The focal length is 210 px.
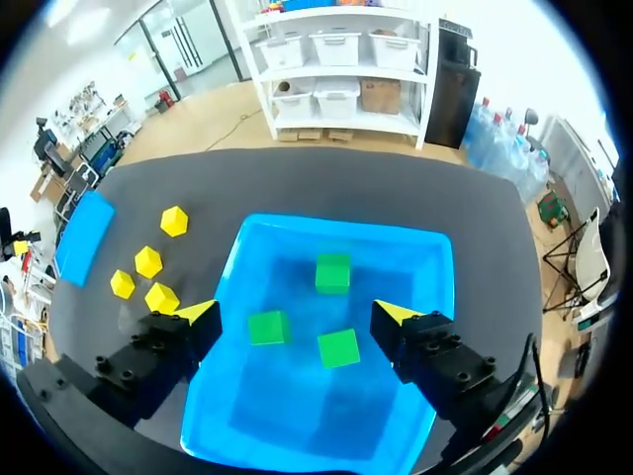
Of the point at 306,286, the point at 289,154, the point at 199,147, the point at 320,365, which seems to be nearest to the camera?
the point at 320,365

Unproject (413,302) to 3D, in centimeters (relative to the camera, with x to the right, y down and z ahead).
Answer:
(10.4, 6.8, 17.1)

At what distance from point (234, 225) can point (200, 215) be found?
0.234 feet

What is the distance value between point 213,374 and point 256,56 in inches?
134.86

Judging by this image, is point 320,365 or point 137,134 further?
point 137,134

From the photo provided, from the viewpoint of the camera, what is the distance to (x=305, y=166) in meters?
0.296

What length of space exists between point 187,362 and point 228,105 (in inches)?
110.62

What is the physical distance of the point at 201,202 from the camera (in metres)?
0.302

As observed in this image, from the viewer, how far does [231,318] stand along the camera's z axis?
156mm

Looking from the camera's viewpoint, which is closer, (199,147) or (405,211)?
(405,211)

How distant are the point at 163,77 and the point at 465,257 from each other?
4.860 m

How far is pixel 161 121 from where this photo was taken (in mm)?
2666

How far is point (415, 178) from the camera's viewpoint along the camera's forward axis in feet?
0.831

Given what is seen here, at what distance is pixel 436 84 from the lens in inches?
33.77

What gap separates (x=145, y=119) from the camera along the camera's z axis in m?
3.203

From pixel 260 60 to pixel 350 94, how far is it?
7.311ft

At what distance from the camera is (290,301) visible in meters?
0.200

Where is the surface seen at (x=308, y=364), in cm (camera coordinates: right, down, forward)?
(0.4, 12.5, 16.7)

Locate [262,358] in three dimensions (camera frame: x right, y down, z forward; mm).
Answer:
(-41, 125, 175)

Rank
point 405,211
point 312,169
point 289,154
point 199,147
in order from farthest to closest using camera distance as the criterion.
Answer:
point 199,147
point 289,154
point 312,169
point 405,211

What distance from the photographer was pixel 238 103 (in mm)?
2126

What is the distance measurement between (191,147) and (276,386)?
2237mm

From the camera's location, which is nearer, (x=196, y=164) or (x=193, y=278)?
(x=193, y=278)
